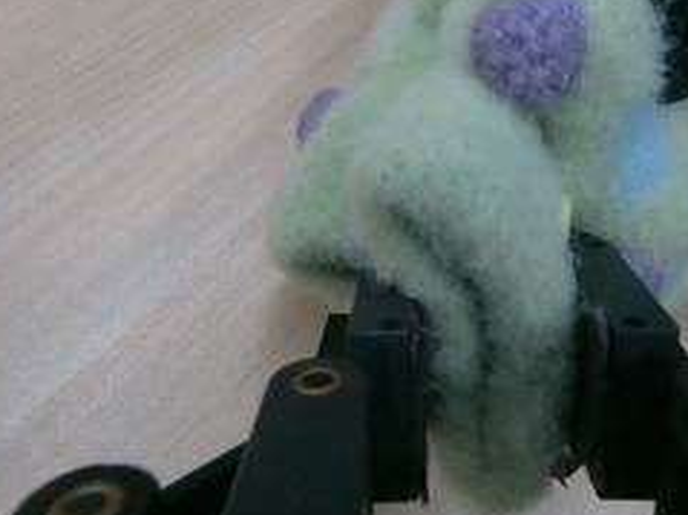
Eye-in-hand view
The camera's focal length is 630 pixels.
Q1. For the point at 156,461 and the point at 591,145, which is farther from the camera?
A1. The point at 156,461.

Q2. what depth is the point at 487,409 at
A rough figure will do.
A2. 8 centimetres.

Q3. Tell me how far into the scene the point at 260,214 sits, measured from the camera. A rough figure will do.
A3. 13 centimetres.

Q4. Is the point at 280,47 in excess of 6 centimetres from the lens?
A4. Yes.

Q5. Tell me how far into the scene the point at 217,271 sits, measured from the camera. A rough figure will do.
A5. 13 centimetres.

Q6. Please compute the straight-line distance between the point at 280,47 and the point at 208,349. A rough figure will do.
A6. 7 centimetres.

